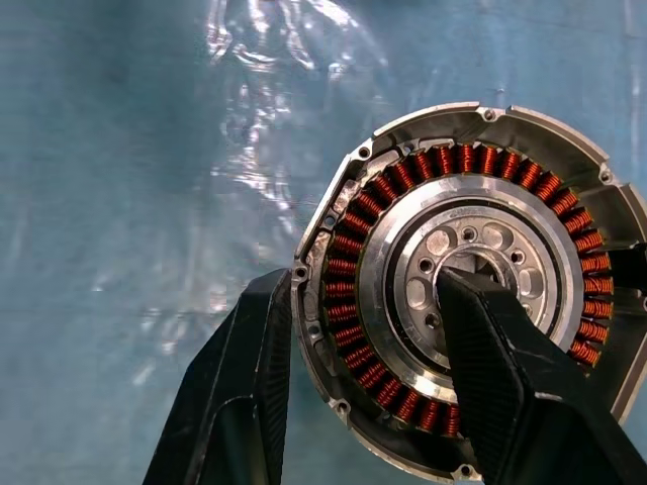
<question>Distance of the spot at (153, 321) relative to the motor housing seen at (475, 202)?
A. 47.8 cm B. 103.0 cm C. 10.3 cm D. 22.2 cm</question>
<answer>C. 10.3 cm</answer>
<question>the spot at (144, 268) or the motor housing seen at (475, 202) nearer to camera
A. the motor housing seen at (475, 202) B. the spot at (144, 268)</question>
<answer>A. the motor housing seen at (475, 202)</answer>
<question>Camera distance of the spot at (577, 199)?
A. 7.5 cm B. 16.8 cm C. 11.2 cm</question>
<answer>C. 11.2 cm</answer>
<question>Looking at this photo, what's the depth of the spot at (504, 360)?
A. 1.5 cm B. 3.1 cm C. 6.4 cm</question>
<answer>C. 6.4 cm</answer>
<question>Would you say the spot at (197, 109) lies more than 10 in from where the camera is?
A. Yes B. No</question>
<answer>B. No</answer>
